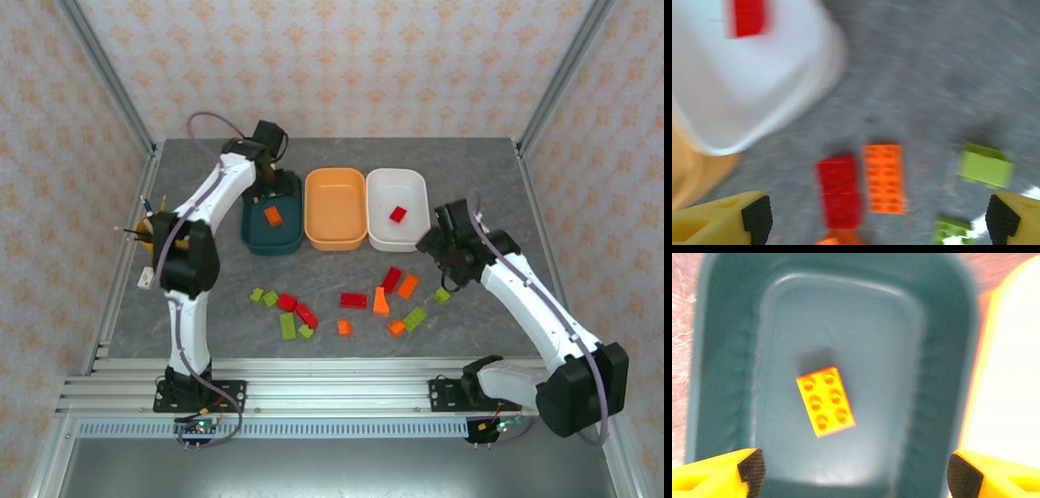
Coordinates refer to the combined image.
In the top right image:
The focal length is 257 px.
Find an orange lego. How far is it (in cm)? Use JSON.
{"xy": [884, 177], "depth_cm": 22.9}
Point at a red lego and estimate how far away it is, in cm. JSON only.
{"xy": [838, 190], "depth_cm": 23.4}
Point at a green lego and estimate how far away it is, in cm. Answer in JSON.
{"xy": [984, 164], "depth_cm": 18.3}
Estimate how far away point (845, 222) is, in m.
0.234
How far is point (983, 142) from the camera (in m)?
0.212
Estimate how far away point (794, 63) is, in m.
0.258
